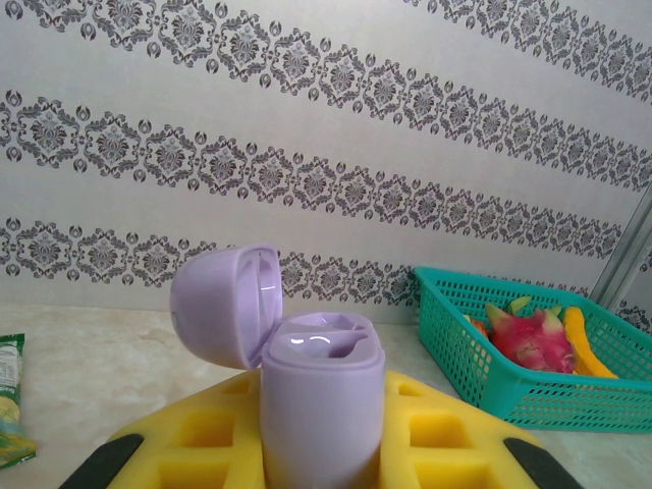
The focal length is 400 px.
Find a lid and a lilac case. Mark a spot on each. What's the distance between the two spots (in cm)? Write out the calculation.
Lid: pixel (227, 290), depth ≈ 6.7 cm
Lilac case: pixel (304, 359), depth ≈ 6.2 cm
Difference across the image ≈ 1.6 cm
Depth difference = 6.7 - 6.2 = 0.5 cm
Distance = √(difference across the image² + depth difference²) = √(1.6² + 0.5²) = 1.7 cm
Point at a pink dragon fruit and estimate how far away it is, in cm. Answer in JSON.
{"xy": [533, 341], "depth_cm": 52.0}
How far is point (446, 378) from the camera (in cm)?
54.8
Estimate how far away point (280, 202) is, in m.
0.521
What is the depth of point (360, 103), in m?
0.502
